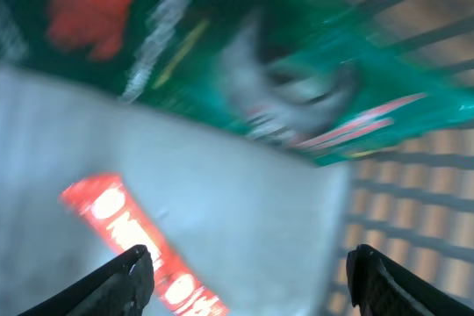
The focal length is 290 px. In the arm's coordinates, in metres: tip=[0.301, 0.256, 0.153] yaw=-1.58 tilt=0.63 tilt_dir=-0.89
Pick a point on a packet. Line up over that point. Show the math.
Packet: at (98, 197)
Going straight down, the gripper lands at: (164, 192)
Error right in the image ~ -0.043 m
Error up in the image ~ 0.003 m
Image right, in the arm's axes = (cos(yaw), sin(yaw)) = (cos(-1.58), sin(-1.58)) = (-0.009, -1.000)
Image up, in the arm's axes = (-sin(yaw), cos(yaw)) = (1.000, -0.009)
Move = error right * image right + error up * image up = -0.043 * (-0.009, -1.000) + 0.003 * (1.000, -0.009) = (0.003, 0.043) m
New position = tip + move = (0.301, 0.256) + (0.003, 0.043) = (0.304, 0.299) m
Distance to move = sqrt(0.003**2 + 0.043**2) = 0.043 m
Lined up before moving (within 0.02 m)? 0.043 >= 0.02, so no
